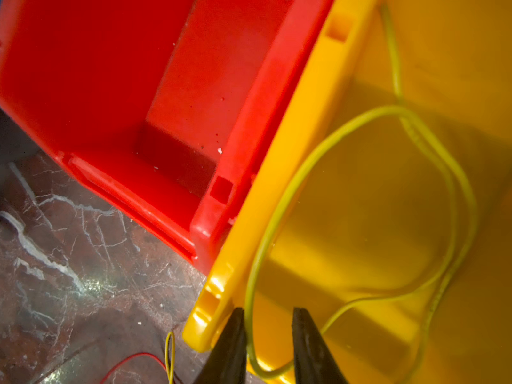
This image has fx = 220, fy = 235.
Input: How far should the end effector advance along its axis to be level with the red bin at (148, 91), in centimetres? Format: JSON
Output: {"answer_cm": 10.4}
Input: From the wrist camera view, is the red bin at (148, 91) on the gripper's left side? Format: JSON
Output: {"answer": true}
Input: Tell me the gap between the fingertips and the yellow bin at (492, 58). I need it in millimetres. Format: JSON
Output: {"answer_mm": 166}
